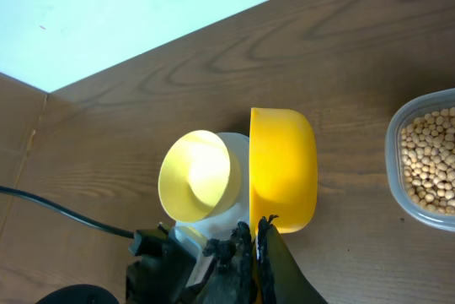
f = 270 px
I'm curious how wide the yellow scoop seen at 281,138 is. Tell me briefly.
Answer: To fit around the yellow scoop seen at 281,138, the fingers should spread 0.029 metres.
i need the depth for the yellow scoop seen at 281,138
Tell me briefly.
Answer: The distance between the lens and the yellow scoop seen at 281,138 is 0.113 metres.
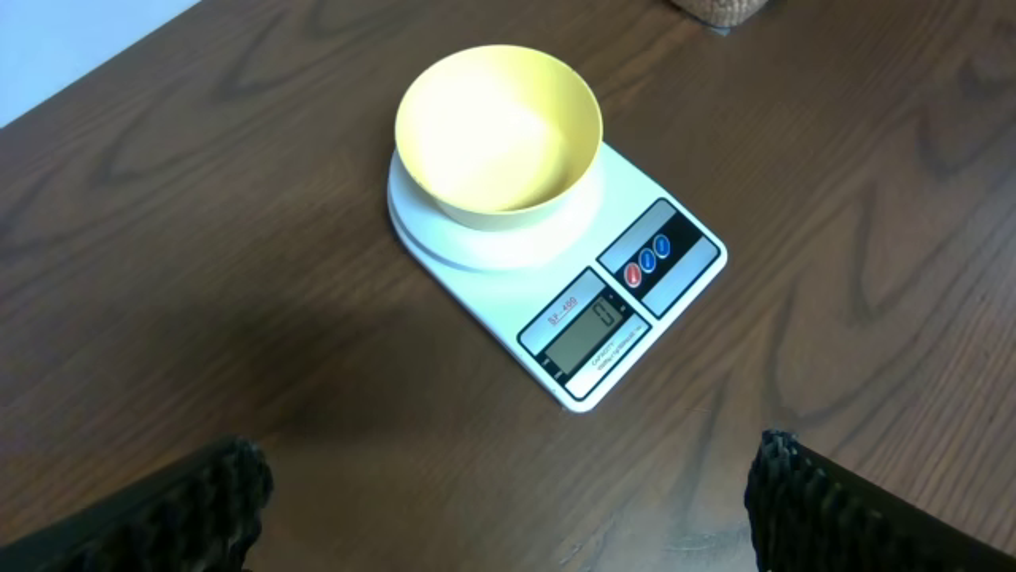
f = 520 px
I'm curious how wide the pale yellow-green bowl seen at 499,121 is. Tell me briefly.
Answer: To fit around the pale yellow-green bowl seen at 499,121, the fingers should spread 0.112 metres.
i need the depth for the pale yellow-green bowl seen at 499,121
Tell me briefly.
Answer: The distance between the lens and the pale yellow-green bowl seen at 499,121 is 0.336 metres.
